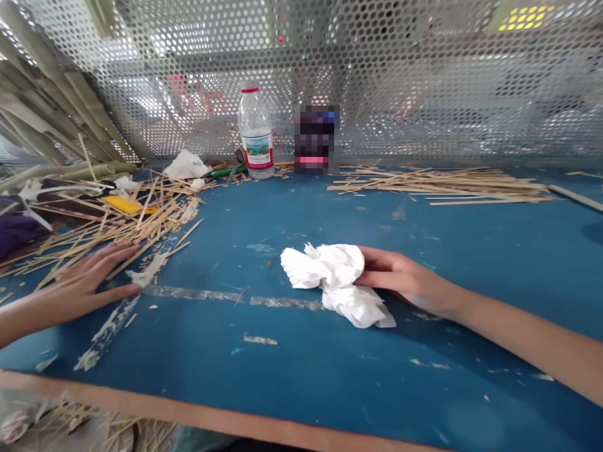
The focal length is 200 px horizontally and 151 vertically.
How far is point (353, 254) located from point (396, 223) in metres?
0.18

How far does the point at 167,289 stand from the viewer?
0.24 metres

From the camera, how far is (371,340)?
0.745 feet

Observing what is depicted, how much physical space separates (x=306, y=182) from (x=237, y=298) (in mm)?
352

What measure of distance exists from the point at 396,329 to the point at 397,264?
0.320ft

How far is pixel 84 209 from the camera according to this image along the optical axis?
33.2 cm

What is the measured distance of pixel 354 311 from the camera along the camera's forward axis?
0.719 ft

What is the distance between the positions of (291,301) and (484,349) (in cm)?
20.1

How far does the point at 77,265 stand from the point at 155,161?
432 mm

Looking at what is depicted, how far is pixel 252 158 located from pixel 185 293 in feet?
1.19

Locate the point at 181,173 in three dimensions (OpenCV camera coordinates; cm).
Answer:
(-30.3, -17.6, 45.4)

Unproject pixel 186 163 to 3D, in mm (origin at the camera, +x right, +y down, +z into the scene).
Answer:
(-294, -215, 466)

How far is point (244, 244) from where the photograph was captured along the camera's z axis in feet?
1.02

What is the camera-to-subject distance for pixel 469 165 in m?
0.55

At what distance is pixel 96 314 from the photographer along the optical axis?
0.20 metres

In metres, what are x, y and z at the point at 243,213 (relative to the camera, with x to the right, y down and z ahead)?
(-0.114, -0.033, 0.371)

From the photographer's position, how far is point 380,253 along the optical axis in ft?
0.80

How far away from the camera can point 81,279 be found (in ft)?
0.66
